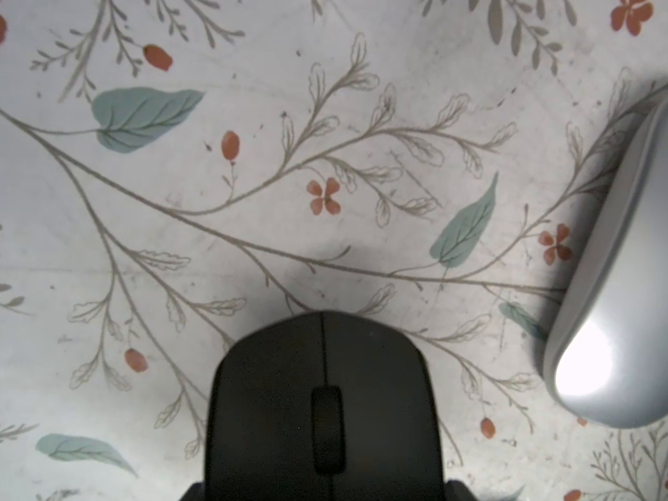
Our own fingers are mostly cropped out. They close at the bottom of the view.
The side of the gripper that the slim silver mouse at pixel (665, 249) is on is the right.
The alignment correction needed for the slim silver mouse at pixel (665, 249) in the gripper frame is 11 cm to the right and 5 cm up.
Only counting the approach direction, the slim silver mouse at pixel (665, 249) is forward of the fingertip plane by 4 cm.
